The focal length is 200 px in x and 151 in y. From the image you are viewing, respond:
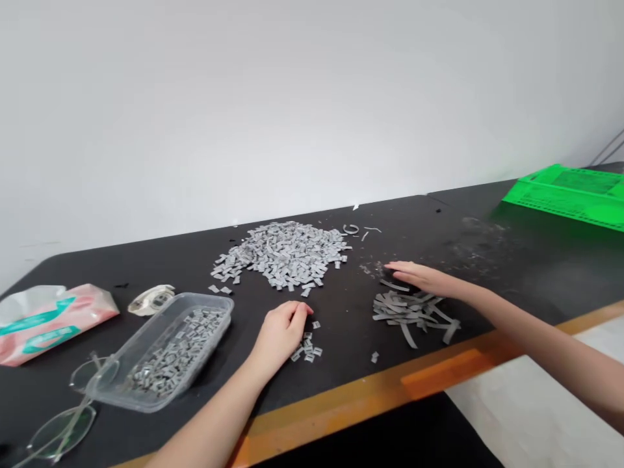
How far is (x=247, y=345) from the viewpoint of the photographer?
0.343 m

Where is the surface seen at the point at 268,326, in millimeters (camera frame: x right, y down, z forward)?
(-64, 182, 306)

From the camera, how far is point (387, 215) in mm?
653

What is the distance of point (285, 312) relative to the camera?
31.8 cm

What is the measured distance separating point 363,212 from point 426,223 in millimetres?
193

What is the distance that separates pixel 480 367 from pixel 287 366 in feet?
0.898

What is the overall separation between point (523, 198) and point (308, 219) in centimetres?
74.6

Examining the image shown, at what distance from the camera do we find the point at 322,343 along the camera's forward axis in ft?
1.066

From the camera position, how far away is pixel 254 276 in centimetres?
46.4

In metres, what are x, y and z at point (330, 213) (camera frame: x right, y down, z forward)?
(0.061, -0.089, 0.675)

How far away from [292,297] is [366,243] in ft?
0.850

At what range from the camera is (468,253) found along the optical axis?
0.483 metres

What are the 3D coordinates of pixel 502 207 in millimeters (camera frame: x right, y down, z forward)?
(672, -125, 700)

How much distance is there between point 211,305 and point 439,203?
783mm

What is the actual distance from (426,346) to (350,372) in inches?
5.03

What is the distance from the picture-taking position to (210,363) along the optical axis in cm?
32.3

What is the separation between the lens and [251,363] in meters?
0.272

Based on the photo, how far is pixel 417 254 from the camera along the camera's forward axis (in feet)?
1.589
